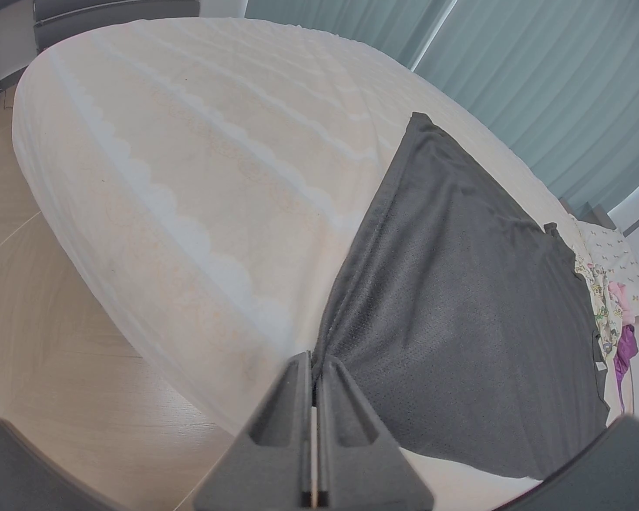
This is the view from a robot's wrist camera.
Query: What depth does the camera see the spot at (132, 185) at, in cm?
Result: approximately 9.9 cm
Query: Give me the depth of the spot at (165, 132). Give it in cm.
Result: approximately 12.3 cm
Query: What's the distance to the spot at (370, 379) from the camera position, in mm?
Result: approximately 95 mm
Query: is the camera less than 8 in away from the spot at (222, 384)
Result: yes
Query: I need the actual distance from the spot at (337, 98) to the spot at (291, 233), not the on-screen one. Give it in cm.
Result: approximately 23.9 cm
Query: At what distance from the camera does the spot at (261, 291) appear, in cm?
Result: approximately 10.2 cm
